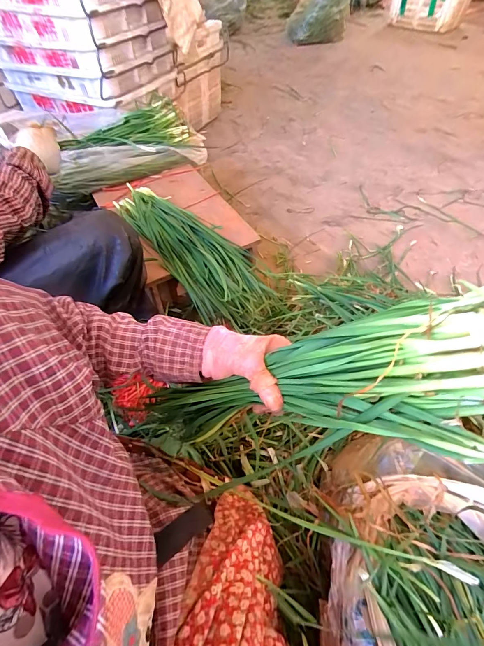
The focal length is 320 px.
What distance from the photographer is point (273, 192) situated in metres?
1.38

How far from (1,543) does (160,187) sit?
36.87 inches

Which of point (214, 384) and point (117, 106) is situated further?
point (117, 106)

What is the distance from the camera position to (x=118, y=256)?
1.857 ft

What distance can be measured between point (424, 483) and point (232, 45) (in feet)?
8.65

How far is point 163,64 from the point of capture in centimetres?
116.5

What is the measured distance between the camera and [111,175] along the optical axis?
3.020ft

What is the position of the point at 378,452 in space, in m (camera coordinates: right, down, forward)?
(0.218, 0.207, 0.528)

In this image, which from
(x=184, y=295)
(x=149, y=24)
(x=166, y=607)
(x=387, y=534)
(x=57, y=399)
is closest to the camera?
(x=57, y=399)

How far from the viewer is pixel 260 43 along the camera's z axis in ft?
6.99

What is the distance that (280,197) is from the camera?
53.47 inches

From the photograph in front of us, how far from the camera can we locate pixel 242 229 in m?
0.84

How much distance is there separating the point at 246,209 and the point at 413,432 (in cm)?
121.1

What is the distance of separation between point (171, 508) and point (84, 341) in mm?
228

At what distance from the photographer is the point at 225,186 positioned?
142.7 cm

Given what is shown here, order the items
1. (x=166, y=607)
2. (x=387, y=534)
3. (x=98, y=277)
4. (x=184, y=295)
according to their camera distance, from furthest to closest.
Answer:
(x=184, y=295) → (x=98, y=277) → (x=387, y=534) → (x=166, y=607)

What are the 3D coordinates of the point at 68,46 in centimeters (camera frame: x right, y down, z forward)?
(-57.3, -91.0, 103.4)

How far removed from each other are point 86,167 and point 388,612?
1.11 m

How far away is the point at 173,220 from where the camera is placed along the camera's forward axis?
802mm

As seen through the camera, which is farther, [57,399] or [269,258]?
[269,258]

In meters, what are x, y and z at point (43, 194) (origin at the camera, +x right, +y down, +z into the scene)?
(-0.371, -0.239, 0.591)

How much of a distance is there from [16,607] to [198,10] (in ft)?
4.84

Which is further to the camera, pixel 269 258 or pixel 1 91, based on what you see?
pixel 1 91
